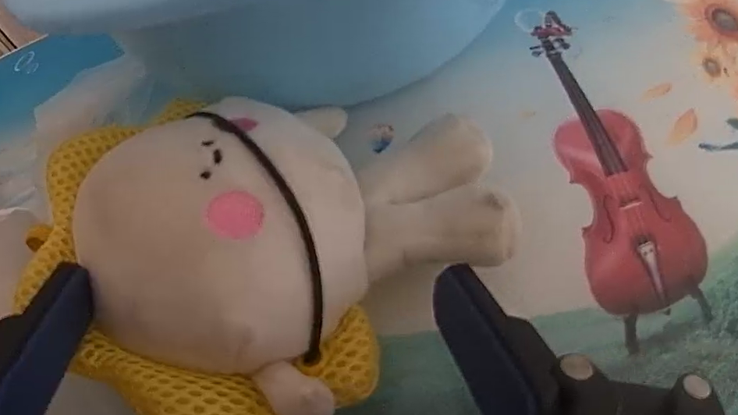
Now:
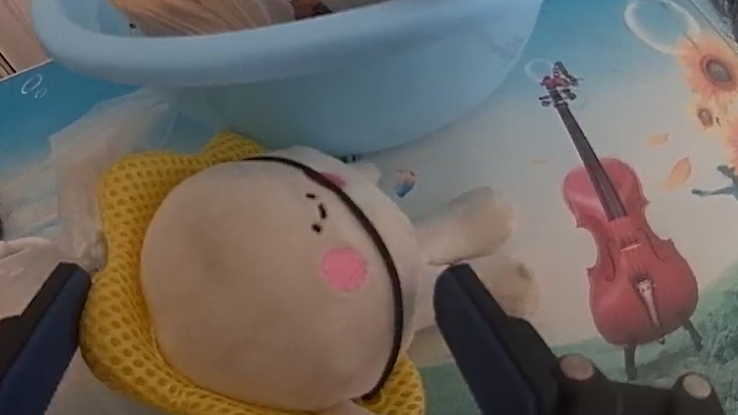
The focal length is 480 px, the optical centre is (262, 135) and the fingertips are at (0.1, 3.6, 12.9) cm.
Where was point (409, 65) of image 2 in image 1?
[364, 0]
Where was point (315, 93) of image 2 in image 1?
[271, 38]
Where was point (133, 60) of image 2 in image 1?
[82, 8]
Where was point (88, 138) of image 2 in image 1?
[69, 107]
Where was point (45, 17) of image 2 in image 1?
out of view
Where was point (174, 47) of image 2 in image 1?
out of view
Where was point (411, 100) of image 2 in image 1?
[377, 44]
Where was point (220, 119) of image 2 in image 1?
[187, 77]
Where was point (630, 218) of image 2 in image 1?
[630, 174]
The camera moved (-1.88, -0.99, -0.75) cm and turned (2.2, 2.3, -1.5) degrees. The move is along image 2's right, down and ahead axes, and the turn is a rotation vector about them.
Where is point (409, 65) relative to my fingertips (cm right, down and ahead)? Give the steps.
Same point in image 1: (364, 0)
Lens distortion: small
With the camera's turn undone = (364, 0) rotated by (-2.2, -2.3, 1.5) degrees = (346, 23)
Parallax in x = 346 − 409 = -63 px
Pixels from centre = 346 − 262 = 84 px
Depth = (focal length × move right − pixels from centre × move ahead) ÷ parallax = (480 × (-1.88) − 84 × (-0.75)) ÷ (-63) = (-902.4 − (-63)) ÷ (-63) = -839.4 ÷ (-63) = 13.3 cm
Right of the camera ≈ 4.3 cm
Down from the camera ≈ -2.0 cm
From the fingertips = (right, down, depth) − fingertips = (4.3, -2.0, 13.3) − (0.1, 3.6, 12.9) = (4.2, -5.6, 0.4) cm
Would closing now pinch that exact spot? no
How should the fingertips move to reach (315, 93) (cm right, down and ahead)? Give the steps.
Same point in image 1: (271, 38)
Lens distortion: small
With the camera's turn undone = (271, 38) rotated by (-2.2, -2.3, 1.5) degrees = (254, 57)
Parallax in x = 254 − 315 = -61 px
Pixels from centre = 254 − 262 = -8 px
Depth = (focal length × move right − pixels from centre × move ahead) ÷ parallax = (480 × (-1.88) − (-8) × (-0.75)) ÷ (-61) = (-902.4 − 6) ÷ (-61) = -908.4 ÷ (-61) = 14.9 cm
Right of the camera = (x − centre x) × depth ÷ focal length = (315 − 262) × 14.9 ÷ 480 = 1.6 cm
Down from the camera = (y − centre y) × depth ÷ focal length = (93 − 135) × 14.9 ÷ 480 = -1.3 cm
From the fingertips = (right, down, depth) − fingertips = (1.6, -1.3, 14.9) − (0.1, 3.6, 12.9) = (1.5, -4.9, 2.0) cm
Would closing now pinch that exact spot? no
